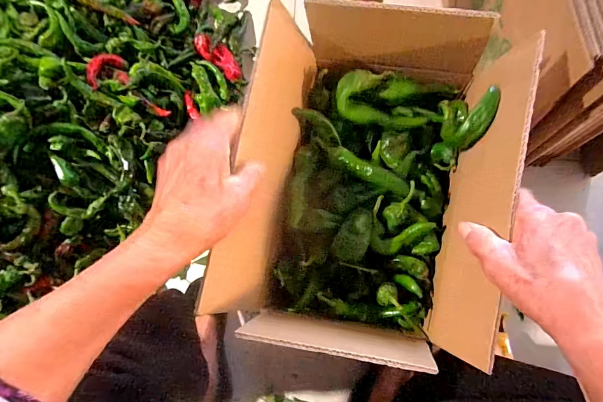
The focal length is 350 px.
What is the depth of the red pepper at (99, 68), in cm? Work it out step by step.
Edges: (85, 77), (128, 77)
True size ≈ 7.1 cm
Apparent size = 128 − 85 = 43 px
Distance from the camera = focal length × true size / apparent size = 350 × 7.1 / 43 = 57.8 cm
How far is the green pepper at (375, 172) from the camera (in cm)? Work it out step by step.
Edges: (331, 151), (407, 193)
True size ≈ 9.1 cm
Apparent size = √((407 − 331)² + (193 − 151)²) = 87 px
Distance from the camera = focal length × true size / apparent size = 350 × 9.1 / 87 = 36.6 cm
